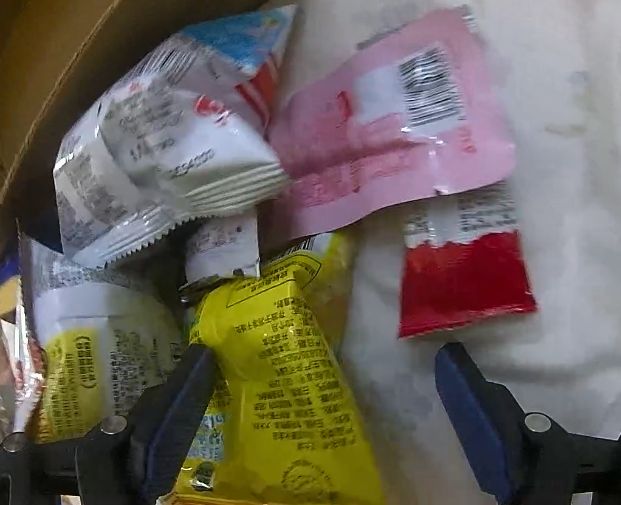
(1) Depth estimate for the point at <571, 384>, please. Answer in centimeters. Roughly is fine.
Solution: Approx. 8 centimetres
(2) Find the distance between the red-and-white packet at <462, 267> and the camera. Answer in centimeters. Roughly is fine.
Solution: Approx. 10 centimetres
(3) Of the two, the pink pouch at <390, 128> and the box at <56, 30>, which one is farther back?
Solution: The box
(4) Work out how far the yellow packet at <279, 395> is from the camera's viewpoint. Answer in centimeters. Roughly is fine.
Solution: Approx. 10 centimetres
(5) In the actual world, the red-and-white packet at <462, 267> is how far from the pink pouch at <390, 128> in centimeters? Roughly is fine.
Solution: Approx. 4 centimetres
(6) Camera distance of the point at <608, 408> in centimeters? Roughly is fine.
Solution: Approx. 7 centimetres
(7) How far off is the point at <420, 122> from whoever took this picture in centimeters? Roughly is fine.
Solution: Approx. 10 centimetres
